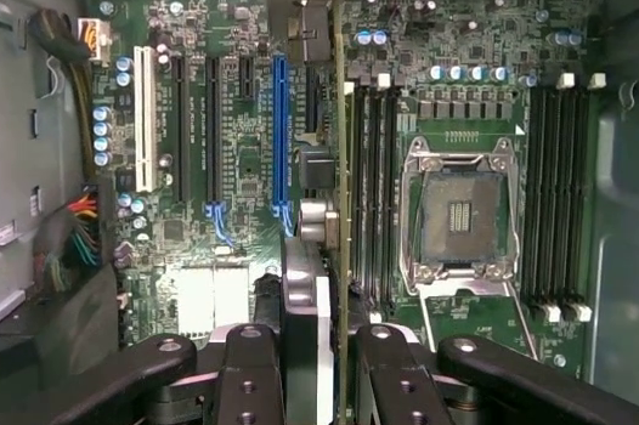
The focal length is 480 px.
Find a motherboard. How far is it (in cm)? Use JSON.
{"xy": [468, 95], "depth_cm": 29.9}
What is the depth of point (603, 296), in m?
0.30
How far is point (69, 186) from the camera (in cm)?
27.6
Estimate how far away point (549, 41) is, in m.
0.30
